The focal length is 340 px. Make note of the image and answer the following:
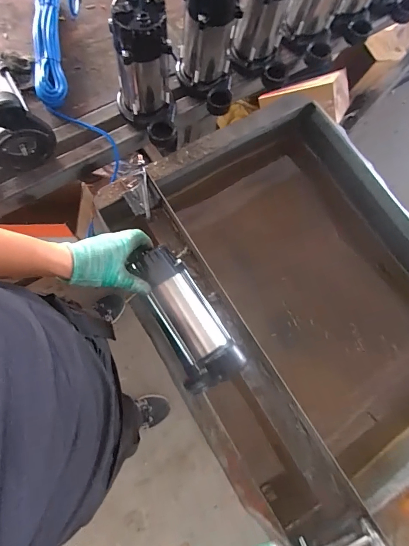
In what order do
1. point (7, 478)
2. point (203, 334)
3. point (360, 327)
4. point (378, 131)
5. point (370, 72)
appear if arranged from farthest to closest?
point (378, 131) > point (370, 72) > point (360, 327) > point (203, 334) > point (7, 478)

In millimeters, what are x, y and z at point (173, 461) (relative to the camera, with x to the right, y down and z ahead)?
(-125, 697, 1304)

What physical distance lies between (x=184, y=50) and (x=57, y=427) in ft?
2.407

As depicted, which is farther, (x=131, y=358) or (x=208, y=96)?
(x=131, y=358)

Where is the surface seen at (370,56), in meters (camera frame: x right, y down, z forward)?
(0.658, -0.872, 1.349)

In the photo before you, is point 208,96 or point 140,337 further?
point 140,337

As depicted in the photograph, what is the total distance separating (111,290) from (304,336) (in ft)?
2.722

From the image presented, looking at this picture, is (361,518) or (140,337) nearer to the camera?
(361,518)

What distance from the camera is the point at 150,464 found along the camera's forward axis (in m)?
1.289

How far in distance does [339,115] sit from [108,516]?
1.713 m

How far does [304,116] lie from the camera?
767 millimetres

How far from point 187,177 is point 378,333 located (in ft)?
1.885

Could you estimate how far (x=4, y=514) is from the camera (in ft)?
0.721

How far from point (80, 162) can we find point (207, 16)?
0.359 metres

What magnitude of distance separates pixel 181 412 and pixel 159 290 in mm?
972

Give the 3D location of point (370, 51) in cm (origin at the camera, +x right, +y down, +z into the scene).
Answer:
(64.7, -87.6, 132.1)

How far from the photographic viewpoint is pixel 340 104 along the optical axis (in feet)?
4.355

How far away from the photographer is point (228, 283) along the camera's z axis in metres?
0.827

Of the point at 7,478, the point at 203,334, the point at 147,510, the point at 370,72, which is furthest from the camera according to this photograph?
the point at 370,72

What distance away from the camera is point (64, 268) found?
1.427 ft

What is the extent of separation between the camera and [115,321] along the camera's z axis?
4.377 ft

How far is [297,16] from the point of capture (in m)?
0.710

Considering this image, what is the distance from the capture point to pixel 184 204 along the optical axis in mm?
852
